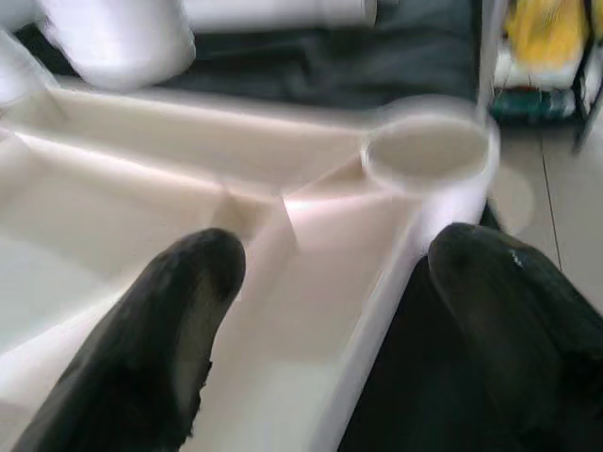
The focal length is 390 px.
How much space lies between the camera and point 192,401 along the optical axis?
72mm

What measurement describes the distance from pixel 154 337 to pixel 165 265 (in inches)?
0.65

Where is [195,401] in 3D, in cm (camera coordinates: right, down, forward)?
(-2.1, 3.5, 7.5)

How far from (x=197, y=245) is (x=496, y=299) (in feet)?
0.20

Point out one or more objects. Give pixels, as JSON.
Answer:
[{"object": "open round corner socket", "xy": [430, 152]}]

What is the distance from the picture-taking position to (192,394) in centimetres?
7.1

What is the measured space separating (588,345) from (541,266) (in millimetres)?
16

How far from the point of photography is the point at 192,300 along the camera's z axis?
0.232 feet

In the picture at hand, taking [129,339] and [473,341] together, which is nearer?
[129,339]

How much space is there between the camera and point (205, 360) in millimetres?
80

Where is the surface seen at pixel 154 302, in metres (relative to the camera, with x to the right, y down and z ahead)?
(-0.025, 0.013, 0.064)

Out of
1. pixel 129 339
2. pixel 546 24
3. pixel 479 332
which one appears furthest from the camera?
pixel 546 24

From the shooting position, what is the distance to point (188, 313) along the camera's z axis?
2.71 inches

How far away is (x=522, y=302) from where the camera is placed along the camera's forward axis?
0.219ft

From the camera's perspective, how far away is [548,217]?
2.762ft

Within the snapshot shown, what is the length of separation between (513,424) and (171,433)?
61mm

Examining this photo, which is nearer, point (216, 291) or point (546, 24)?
point (216, 291)

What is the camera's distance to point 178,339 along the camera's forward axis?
6.5 centimetres
